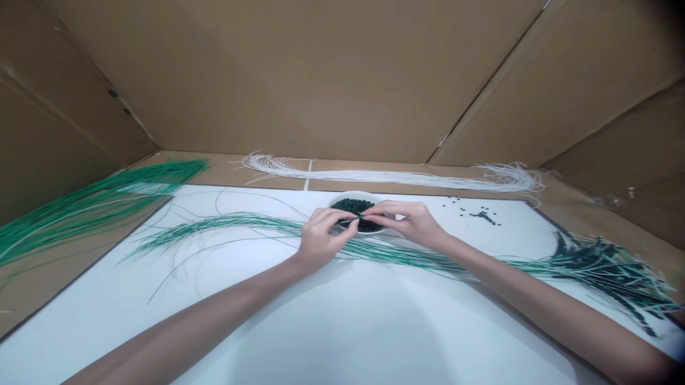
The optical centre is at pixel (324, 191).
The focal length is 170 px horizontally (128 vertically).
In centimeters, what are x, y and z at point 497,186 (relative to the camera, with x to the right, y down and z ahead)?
(41.8, -1.6, 40.8)

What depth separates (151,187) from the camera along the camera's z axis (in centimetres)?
34.5

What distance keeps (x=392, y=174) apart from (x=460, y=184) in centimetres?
16.3

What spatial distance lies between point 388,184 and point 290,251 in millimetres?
277

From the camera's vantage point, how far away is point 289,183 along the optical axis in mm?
398

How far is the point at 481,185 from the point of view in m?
0.41

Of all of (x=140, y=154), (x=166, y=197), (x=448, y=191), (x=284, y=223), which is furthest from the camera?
(x=140, y=154)

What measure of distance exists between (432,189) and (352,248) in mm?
273

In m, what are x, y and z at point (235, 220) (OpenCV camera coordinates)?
(-0.157, 0.067, 0.298)

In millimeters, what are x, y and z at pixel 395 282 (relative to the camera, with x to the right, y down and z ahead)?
(98, 167, 233)

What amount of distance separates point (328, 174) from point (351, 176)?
0.186ft

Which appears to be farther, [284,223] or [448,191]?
[448,191]

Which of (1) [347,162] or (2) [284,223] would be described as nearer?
(2) [284,223]

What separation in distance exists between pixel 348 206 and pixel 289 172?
0.651ft

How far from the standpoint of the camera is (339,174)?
16.67 inches

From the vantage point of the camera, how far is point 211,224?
11.39 inches

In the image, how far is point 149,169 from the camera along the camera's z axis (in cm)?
38.1

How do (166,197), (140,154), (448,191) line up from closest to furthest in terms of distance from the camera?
(166,197)
(448,191)
(140,154)

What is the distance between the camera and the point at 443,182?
40.5 cm

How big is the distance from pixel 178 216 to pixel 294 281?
0.26 meters

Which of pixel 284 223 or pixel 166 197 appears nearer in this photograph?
pixel 284 223

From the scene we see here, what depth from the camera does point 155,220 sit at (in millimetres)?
296

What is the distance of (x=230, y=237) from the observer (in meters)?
0.28
